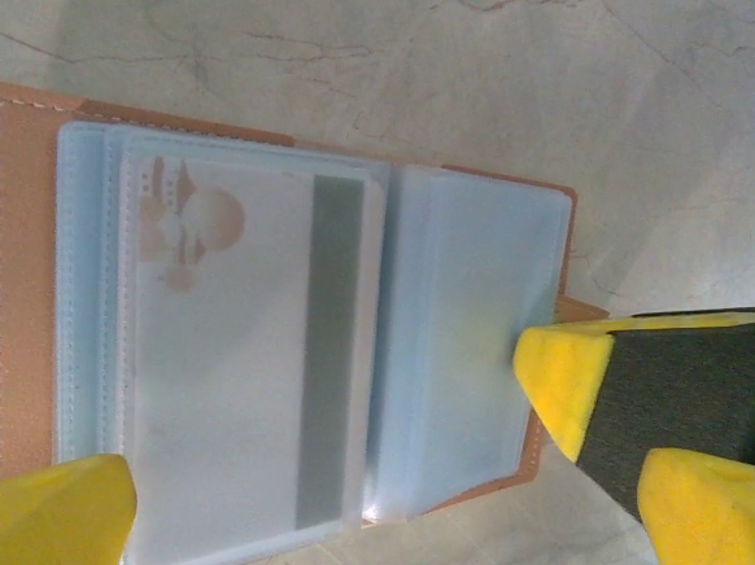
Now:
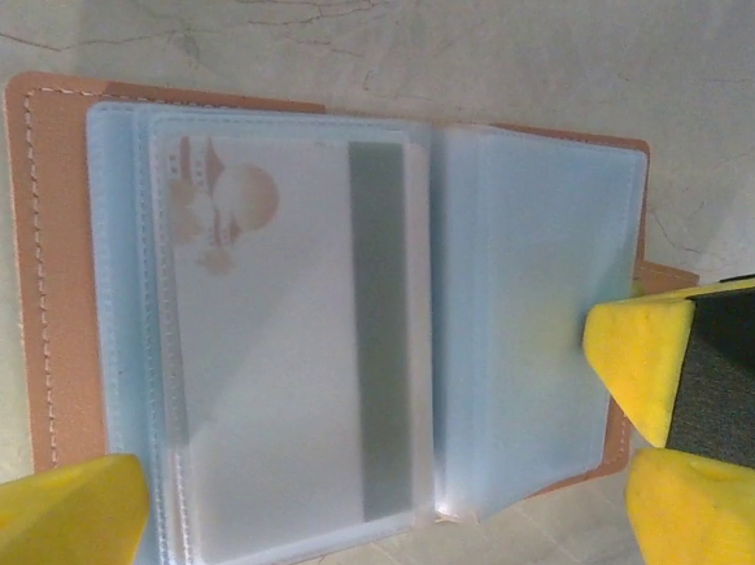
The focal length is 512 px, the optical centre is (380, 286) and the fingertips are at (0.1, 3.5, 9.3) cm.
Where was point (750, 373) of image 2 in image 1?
[652, 401]
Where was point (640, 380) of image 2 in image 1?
[561, 399]
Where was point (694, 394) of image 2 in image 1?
[606, 416]
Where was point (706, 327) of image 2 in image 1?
[621, 359]
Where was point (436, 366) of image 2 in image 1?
[377, 382]
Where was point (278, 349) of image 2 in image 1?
[233, 367]
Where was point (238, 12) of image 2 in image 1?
[247, 44]
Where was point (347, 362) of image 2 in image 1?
[295, 379]
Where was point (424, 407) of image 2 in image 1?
[361, 420]
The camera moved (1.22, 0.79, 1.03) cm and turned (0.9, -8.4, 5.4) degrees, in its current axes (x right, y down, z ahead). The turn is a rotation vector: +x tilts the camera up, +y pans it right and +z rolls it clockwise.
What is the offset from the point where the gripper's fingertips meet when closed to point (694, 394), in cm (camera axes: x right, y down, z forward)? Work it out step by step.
Same point in image 1: (606, 416)
Lens distortion: too large to triangulate
Depth ~ 10.7 cm
Right of the camera = (x - centre x) * depth / focal length = (694 - 380) * 10.7 / 512 = 6.6 cm
Down from the camera = (y - centre y) * depth / focal length = (394 - 286) * 10.7 / 512 = 2.3 cm
From the fingertips = (right, down, depth) - fingertips = (6.6, 2.3, 10.7) - (0.1, 3.5, 9.3) = (6.5, -1.2, 1.4) cm
Between the fingers? no
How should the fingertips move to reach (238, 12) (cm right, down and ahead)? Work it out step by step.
Same point in image 1: (247, 44)
Lens distortion: small
With the camera's turn undone = (247, 44) rotated by (-0.9, 8.4, -5.4) degrees = (304, 70)
Parallax in x = 304 - 238 = 66 px
Pixels from centre = 304 - 380 = -76 px
Depth = (focal length * move right - pixels from centre * move ahead) / parallax = (512 * 1.22 - (-76) * 1.03) / 66 = (624.64 - (-78.28)) / 66 = 702.92 / 66 = 10.7 cm
Right of the camera = (x - centre x) * depth / focal length = (238 - 380) * 10.7 / 512 = -3.0 cm
Down from the camera = (y - centre y) * depth / focal length = (12 - 286) * 10.7 / 512 = -5.7 cm
From the fingertips = (right, down, depth) - fingertips = (-3.0, -5.7, 10.7) - (0.1, 3.5, 9.3) = (-3.1, -9.2, 1.4) cm
Between the fingers? no
